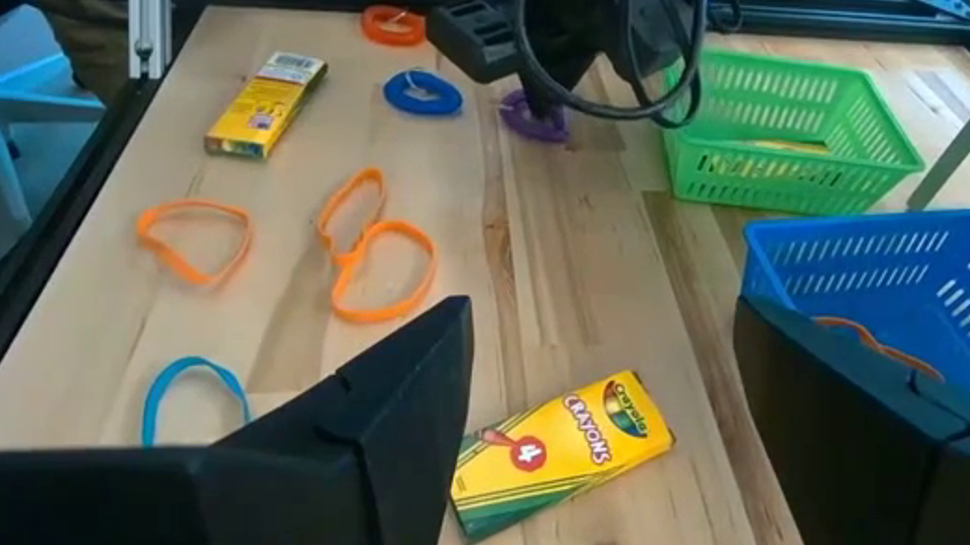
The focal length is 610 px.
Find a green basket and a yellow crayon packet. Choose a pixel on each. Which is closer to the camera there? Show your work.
Green basket: at (773, 99), depth ≈ 44.8 cm
Yellow crayon packet: at (560, 447), depth ≈ 25.3 cm
Comparison: 25.3 < 44.8
Closer to the camera: yellow crayon packet
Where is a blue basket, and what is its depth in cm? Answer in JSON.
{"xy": [926, 275], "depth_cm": 35.2}
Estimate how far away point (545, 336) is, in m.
0.31
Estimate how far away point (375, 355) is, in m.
0.08
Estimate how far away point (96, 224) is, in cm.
31.9
